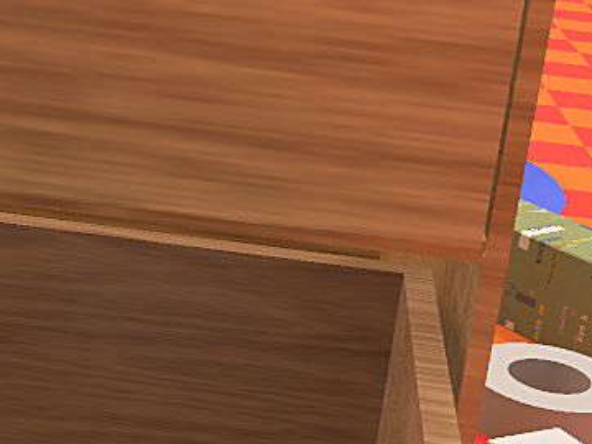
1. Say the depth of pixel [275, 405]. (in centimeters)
43.4
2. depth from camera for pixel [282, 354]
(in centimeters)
42.9
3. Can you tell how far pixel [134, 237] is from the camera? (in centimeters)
42.0
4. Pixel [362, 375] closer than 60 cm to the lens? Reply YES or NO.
YES
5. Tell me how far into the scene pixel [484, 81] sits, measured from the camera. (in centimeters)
33.3
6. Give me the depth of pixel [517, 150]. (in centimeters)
35.0
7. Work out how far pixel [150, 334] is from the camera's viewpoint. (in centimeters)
42.8
